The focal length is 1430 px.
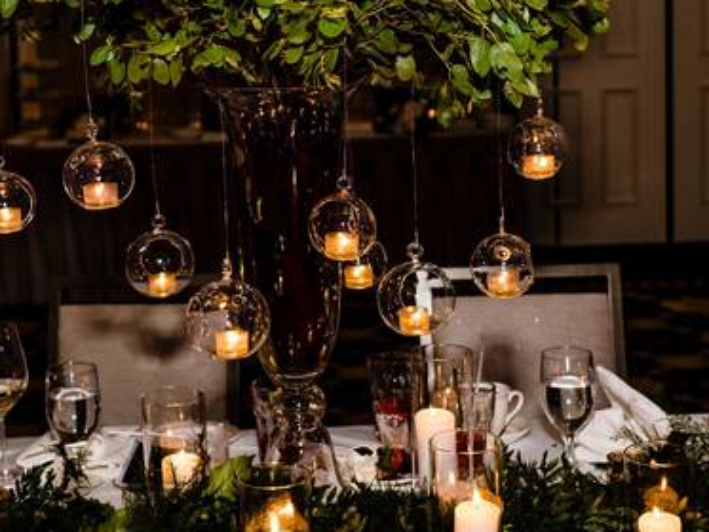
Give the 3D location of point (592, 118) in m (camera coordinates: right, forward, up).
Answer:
(1.14, 6.88, 0.71)

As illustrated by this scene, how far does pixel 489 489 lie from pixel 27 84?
198 inches

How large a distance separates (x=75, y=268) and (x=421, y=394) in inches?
152

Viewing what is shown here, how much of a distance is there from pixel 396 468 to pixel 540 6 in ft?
2.18

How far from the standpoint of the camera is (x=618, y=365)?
280 centimetres

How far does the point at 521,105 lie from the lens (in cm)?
188

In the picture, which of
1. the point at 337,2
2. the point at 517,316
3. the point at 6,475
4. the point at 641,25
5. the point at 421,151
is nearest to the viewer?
the point at 337,2

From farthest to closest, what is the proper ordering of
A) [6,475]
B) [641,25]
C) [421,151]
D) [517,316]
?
[641,25] > [421,151] > [517,316] > [6,475]

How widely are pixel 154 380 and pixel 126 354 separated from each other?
0.28ft

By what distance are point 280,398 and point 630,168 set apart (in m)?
5.27

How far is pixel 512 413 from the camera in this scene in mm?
2123

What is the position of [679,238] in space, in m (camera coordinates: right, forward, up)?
(1.58, 7.03, 0.14)

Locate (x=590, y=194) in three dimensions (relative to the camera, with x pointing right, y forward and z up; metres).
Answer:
(1.14, 6.95, 0.35)

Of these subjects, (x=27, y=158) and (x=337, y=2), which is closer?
(x=337, y=2)

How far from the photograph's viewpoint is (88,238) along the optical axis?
18.6 ft

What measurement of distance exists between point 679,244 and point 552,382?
5137 mm

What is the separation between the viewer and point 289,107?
1933 millimetres

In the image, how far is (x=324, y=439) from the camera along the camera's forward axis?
6.66ft

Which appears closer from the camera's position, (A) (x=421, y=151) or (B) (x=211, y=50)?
(B) (x=211, y=50)

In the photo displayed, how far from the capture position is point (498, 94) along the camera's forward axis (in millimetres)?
2001

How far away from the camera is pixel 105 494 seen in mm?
2135

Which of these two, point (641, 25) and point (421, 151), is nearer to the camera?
point (421, 151)

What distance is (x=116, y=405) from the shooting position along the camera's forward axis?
2.74 metres
